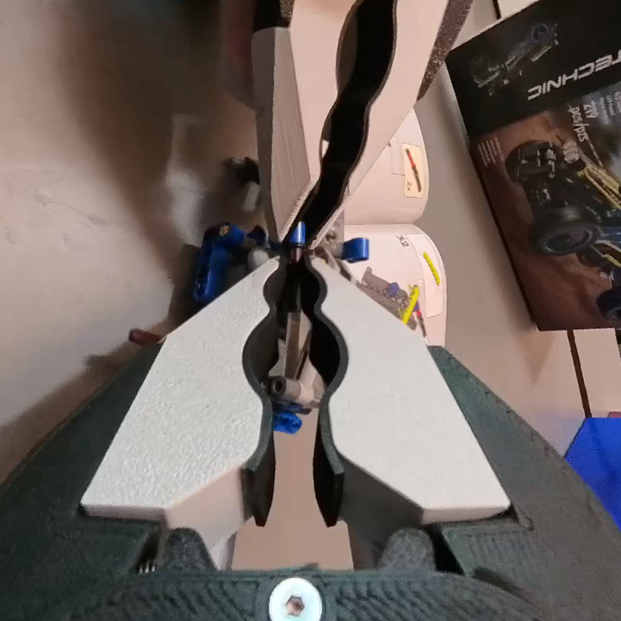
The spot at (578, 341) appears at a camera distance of fifty-one centimetres.
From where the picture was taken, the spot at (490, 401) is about eight centimetres away.
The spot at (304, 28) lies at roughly twelve centimetres from the camera.
